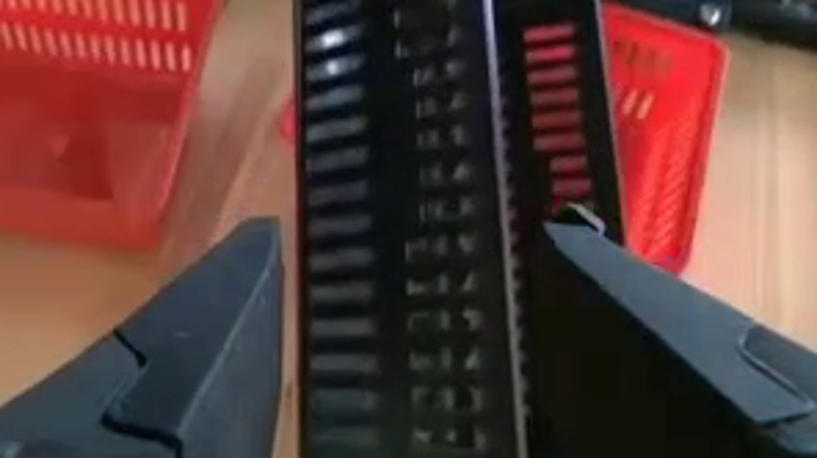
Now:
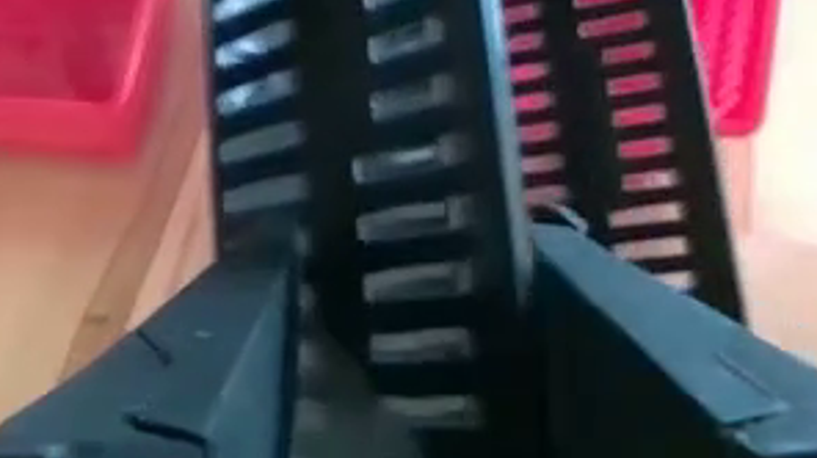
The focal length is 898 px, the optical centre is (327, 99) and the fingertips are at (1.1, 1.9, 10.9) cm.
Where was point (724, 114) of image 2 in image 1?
[662, 249]
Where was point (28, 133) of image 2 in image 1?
[67, 228]
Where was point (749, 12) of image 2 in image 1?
[684, 164]
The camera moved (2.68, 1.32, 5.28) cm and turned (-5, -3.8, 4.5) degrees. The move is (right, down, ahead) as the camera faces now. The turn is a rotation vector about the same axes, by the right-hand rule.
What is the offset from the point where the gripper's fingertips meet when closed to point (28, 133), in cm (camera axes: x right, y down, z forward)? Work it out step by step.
In image 1: (67, 228)
Lens distortion: small
Without the rotation = (67, 228) rotated by (5, 3.8, -4.5) degrees = (140, 165)
Disparity in x = 140 - 28 = 112 px
Pixels from centre = 140 - 327 = -187 px
Depth = (focal length · move right - pixels from centre · move ahead) / disparity = (898 · 2.68 - (-187) · 5.28) / 112 = (2406.64 - (-987.36)) / 112 = 3394 / 112 = 30.3 cm
Right of the camera = (x - centre x) · depth / focal length = (28 - 327) · 30.3 / 898 = -10.1 cm
Down from the camera = (y - centre y) · depth / focal length = (133 - 99) · 30.3 / 898 = 1.1 cm
Offset = (right, down, depth) - fingertips = (-10.1, 1.1, 30.3) - (1.1, 1.9, 10.9) = (-11.2, -0.8, 19.4) cm
Would the fingertips close on that exact spot? no
